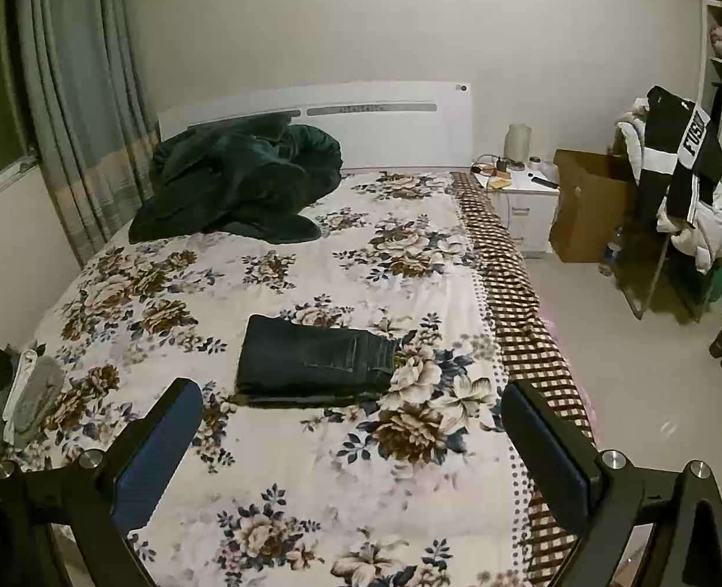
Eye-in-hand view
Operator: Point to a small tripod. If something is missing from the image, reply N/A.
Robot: N/A
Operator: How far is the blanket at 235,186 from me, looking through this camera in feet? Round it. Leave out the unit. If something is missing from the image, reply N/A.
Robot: 4
